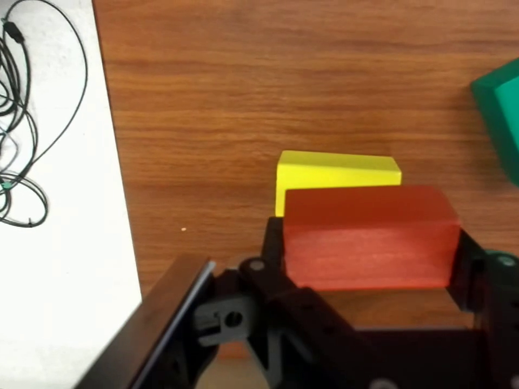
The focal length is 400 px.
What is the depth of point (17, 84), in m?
0.97
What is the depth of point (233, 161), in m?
0.22
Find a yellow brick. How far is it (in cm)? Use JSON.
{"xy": [335, 168], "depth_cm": 19.0}
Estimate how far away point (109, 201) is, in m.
1.09
